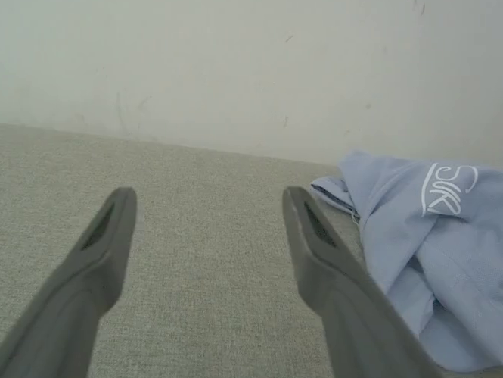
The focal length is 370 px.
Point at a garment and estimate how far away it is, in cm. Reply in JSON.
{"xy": [476, 251], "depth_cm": 23.2}
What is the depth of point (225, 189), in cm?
35.8
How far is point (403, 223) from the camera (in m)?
0.254
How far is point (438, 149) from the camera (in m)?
0.622
